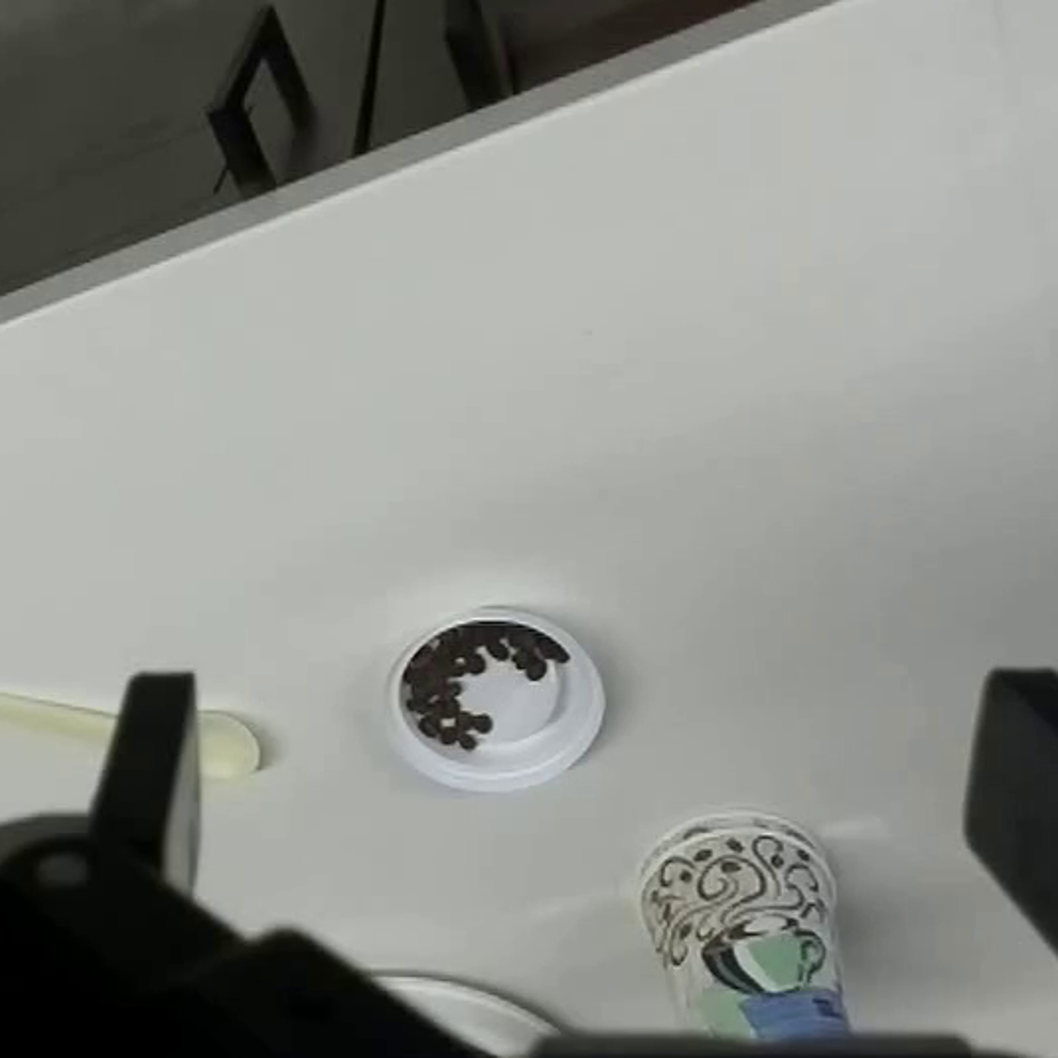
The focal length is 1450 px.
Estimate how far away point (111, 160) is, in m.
1.994
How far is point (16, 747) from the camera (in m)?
0.665
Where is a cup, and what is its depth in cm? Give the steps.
Location: (743, 928)
Edge pixels: (648, 936), (834, 919)
Apparent size = √((834 - 648)² + (936 - 919)²) = 187 px
Physical size ≈ 8.3 cm
Depth = focal length · physical size / apparent size = 1450 · 8.3 / 187 = 64.4 cm
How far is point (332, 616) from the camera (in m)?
0.616
